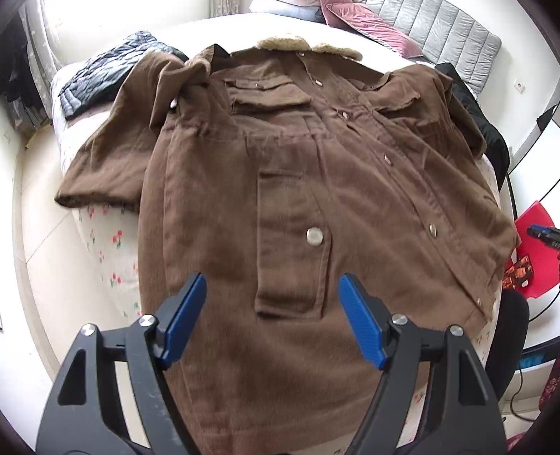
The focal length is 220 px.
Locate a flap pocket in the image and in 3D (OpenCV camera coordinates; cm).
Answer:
[295,245], at (1.2, 1.4, 17.4)

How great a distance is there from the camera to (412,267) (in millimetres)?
177

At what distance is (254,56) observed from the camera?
34.4cm

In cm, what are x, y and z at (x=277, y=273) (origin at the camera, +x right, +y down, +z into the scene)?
(-0.2, 3.4, 15.9)

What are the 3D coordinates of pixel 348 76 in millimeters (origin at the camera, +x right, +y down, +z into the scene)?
(148, -317, 368)

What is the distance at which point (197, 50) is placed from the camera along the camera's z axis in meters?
0.468

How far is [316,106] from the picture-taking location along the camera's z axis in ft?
0.991

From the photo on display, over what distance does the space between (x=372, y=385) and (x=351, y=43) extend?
1197 mm

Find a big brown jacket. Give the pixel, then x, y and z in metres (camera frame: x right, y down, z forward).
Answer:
(280, 173), at (0.001, -0.053, 0.210)

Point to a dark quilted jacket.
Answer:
(101, 77)

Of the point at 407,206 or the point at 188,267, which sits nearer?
the point at 188,267

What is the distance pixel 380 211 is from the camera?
0.677ft

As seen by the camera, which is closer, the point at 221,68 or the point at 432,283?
the point at 432,283

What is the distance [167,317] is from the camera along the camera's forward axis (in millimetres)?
71

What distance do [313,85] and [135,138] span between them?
11.95 inches

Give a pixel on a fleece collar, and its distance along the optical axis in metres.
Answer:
(296,44), 0.336 metres

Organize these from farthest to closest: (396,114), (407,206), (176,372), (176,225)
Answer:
(396,114)
(407,206)
(176,225)
(176,372)

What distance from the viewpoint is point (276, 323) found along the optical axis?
0.144m

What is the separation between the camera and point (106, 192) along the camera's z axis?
177 millimetres

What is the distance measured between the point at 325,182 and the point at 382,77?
1.252 ft

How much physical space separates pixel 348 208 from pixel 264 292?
0.111 m
